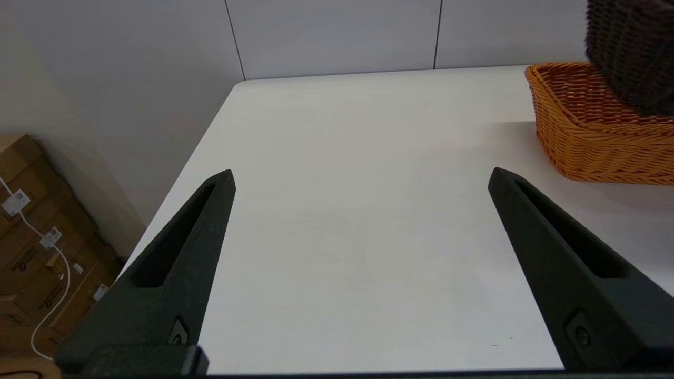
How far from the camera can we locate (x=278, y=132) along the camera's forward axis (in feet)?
1.822

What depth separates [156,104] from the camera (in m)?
0.774

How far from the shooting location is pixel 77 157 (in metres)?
0.906

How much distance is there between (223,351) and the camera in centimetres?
28.5

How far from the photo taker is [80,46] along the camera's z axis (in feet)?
2.258

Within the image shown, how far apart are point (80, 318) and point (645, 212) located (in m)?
1.368

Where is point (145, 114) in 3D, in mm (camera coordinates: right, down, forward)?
(-463, -187, 791)

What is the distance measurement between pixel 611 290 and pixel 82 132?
42.13 inches

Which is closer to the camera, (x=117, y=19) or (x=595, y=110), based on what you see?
(x=595, y=110)

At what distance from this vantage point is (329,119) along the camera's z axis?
22.76 inches

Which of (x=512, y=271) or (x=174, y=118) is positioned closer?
(x=512, y=271)

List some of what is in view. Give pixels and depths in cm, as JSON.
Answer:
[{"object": "orange basket", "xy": [590, 132], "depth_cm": 35.7}]

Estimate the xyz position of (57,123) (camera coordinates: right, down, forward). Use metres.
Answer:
(-0.708, -0.176, 0.836)

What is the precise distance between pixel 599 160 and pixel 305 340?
382mm

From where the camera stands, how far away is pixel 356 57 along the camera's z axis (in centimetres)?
70.2

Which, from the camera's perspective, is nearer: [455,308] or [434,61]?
[455,308]

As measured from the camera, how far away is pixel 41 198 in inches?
35.28

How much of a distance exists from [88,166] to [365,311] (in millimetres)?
968
